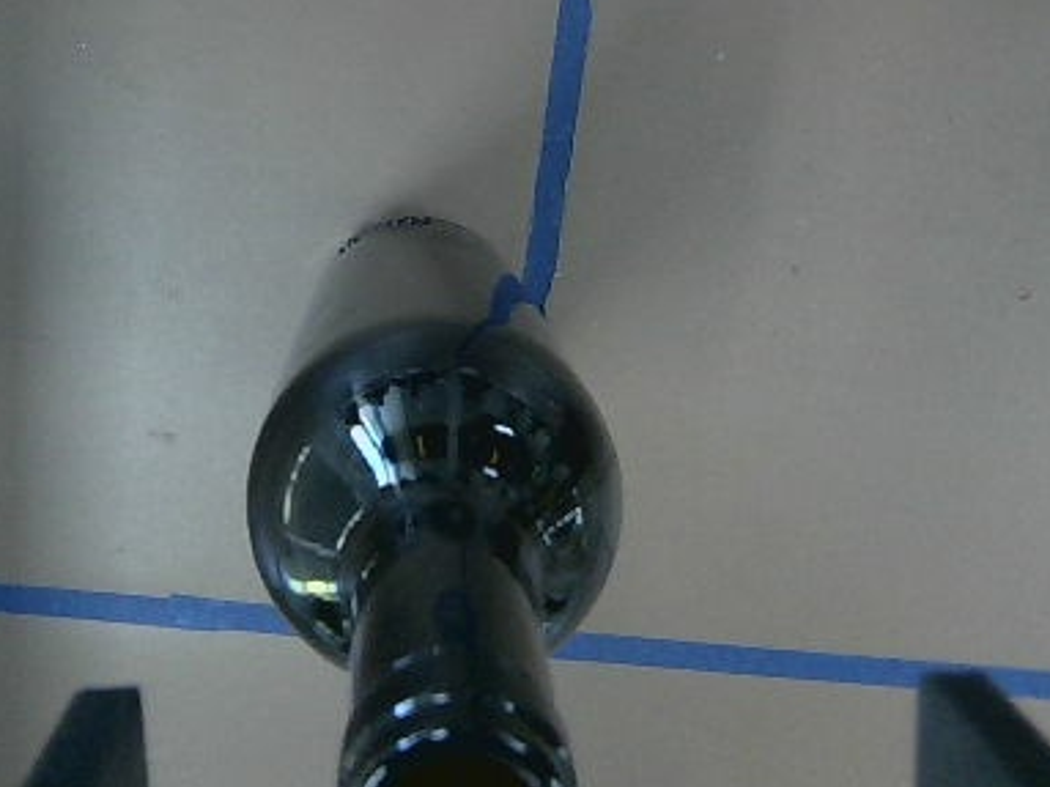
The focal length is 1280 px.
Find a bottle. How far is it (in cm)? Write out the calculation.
Position in the image: (431, 492)
Edges: (256, 556), (609, 556)
Span in pixels = 609 - 256 = 353 px
Physical span ≈ 6.5 cm
Distance = focal length * physical span / span in pixels = 1280 * 6.5 / 353 = 23.6 cm
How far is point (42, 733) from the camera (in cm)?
41.2
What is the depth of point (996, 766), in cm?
12.4
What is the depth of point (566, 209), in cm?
38.8
